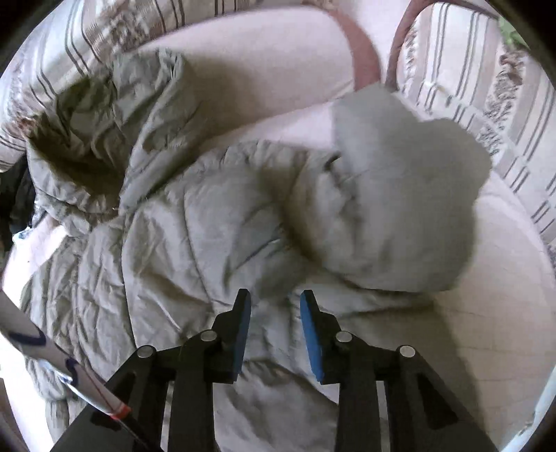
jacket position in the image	[174, 243]
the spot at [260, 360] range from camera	13.7cm.
